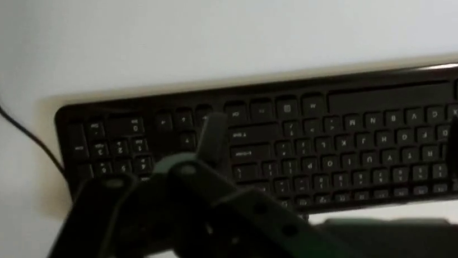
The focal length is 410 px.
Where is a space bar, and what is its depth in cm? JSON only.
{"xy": [392, 97], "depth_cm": 37.5}
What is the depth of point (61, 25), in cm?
37.4
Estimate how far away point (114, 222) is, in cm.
9.3
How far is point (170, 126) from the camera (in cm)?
38.2
